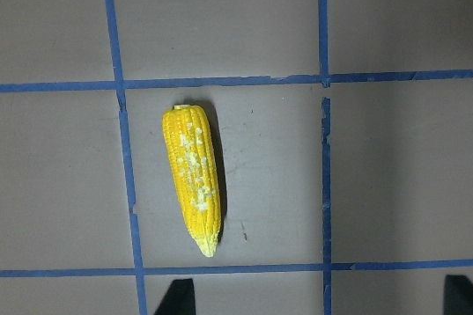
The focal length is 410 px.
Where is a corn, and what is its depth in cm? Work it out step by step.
Location: (187, 135)
Edge pixels: (181, 104), (208, 256)
Size in the image = sqrt((208 - 181)^2 + (256 - 104)^2) = 154 px
Real size ≈ 18.6 cm
Depth = focal length * real size / size in the image = 410 * 18.6 / 154 = 49.5 cm
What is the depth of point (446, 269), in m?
0.522
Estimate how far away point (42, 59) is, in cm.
47.0
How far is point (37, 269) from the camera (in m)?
0.525
